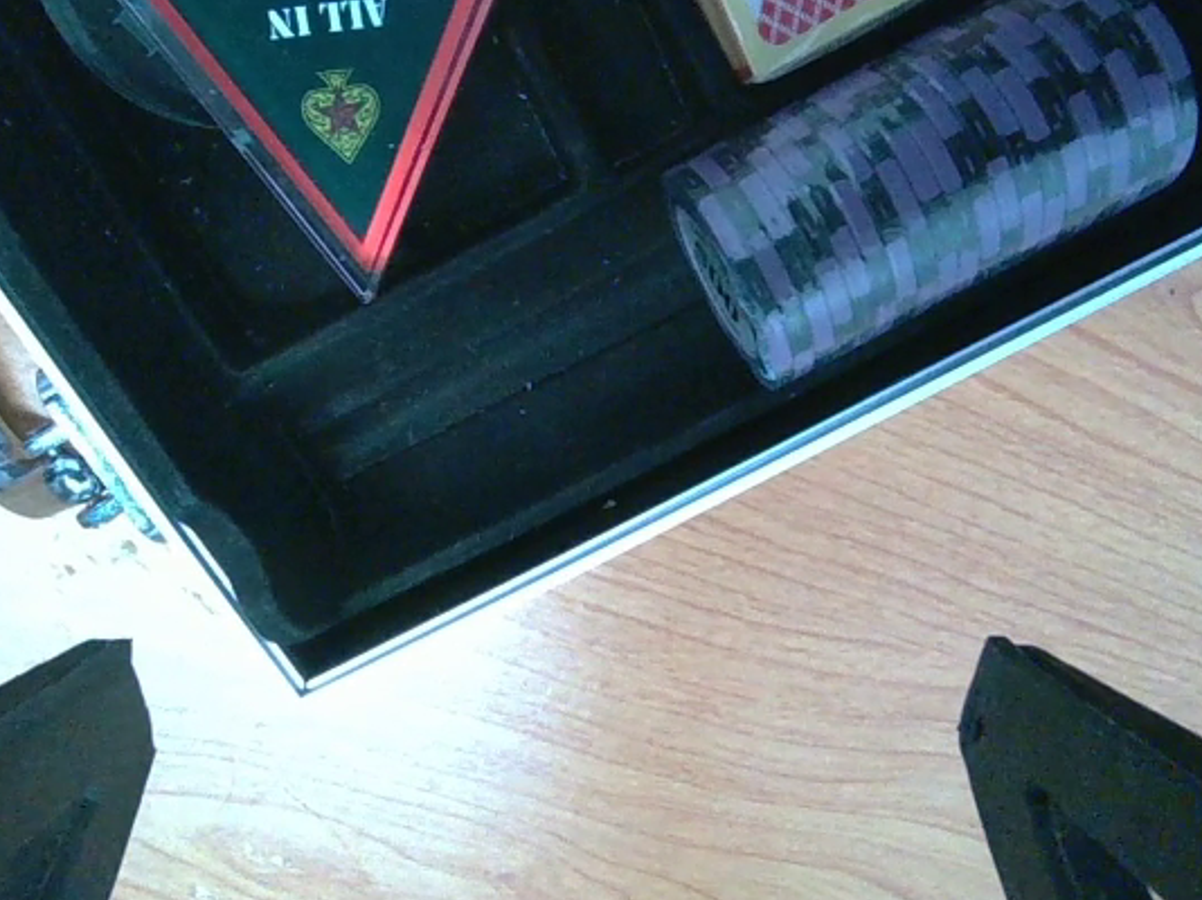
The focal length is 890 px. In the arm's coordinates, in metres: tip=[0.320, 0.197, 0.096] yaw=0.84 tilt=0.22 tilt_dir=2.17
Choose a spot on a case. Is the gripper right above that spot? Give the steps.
Case: pixel (424, 455)
Going straight down, the gripper lands at: (541, 484)
Offset right in the picture ~ -0.023 m
Offset up in the picture ~ 0.000 m
Picture right, in the arm's axes = (cos(yaw), sin(yaw)) = (cos(0.84), sin(0.84)) = (0.667, 0.745)
Picture up, in the arm's axes = (-sin(yaw), cos(yaw)) = (-0.745, 0.667)
Move = offset right * picture right + offset up * picture up = -0.023 * (0.667, 0.745) + 0.000 * (-0.745, 0.667) = (-0.015, -0.017) m
New position = tip + move = (0.320, 0.197) + (-0.015, -0.017) = (0.305, 0.180) m
Distance to move = sqrt((-0.015)**2 + (-0.017)**2) = 0.023 m
Lined up (within 0.02 m)? 0.023 >= 0.02, so no
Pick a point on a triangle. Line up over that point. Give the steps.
Triangle: pixel (318, 23)
Going straight down, the gripper lands at: (541, 484)
Offset right in the picture ~ -0.035 m
Offset up in the picture ~ 0.077 m
Picture right, in the arm's axes = (cos(yaw), sin(yaw)) = (cos(0.84), sin(0.84)) = (0.667, 0.745)
Picture up, in the arm's axes = (-sin(yaw), cos(yaw)) = (-0.745, 0.667)
Move = offset right * picture right + offset up * picture up = -0.035 * (0.667, 0.745) + 0.077 * (-0.745, 0.667) = (-0.081, 0.025) m
New position = tip + move = (0.320, 0.197) + (-0.081, 0.025) = (0.239, 0.222) m
Distance to move = sqrt((-0.081)**2 + 0.025**2) = 0.085 m
Lined up before the move (within 0.02 m)? 0.085 >= 0.02, so no
